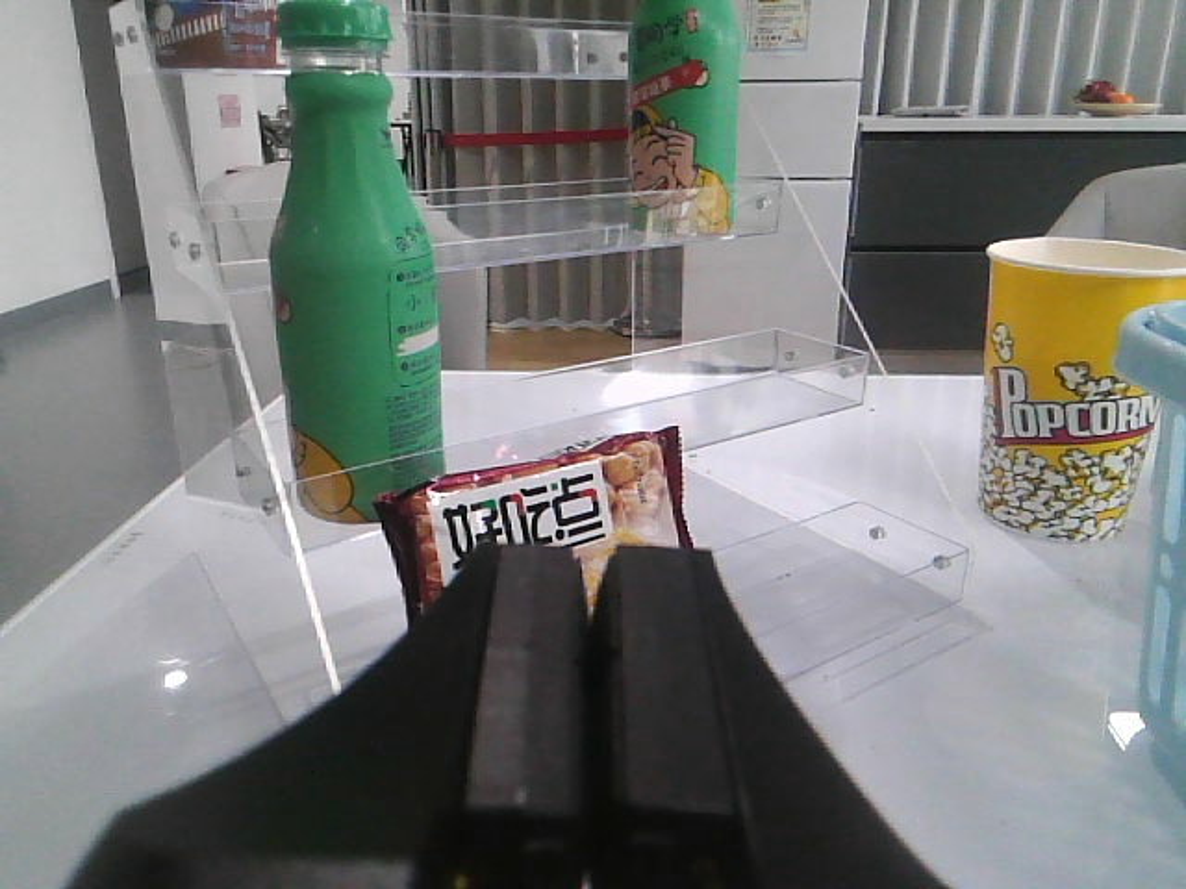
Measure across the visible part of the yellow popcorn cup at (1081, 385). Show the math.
Actual span ≈ 19.4 cm
Endpoints: (1075, 540), (1088, 238)
Span in pixels = sqrt((1088 - 1075)^2 + (540 - 238)^2) = 302 px
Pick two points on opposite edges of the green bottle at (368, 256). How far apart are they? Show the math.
Actual span ≈ 6.2 cm
Endpoints: (270, 266), (431, 250)
Span in pixels = sqrt((431 - 270)^2 + (266 - 250)^2) = 162 px
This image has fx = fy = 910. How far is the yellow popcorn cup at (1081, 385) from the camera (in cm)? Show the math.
Depth = focal length * actual span / span in pixels = 910 * 19.4 / 302 = 58.5 cm
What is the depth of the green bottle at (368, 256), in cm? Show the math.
Depth = focal length * actual span / span in pixels = 910 * 6.2 / 162 = 34.8 cm
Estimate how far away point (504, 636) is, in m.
0.093
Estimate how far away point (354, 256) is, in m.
0.350
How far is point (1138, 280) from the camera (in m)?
0.505
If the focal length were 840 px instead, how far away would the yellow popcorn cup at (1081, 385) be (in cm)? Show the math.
Depth = focal length * actual span / span in pixels = 840 * 19.4 / 302 = 54.0 cm
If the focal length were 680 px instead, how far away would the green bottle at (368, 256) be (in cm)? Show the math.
Depth = focal length * actual span / span in pixels = 680 * 6.2 / 162 = 26.0 cm
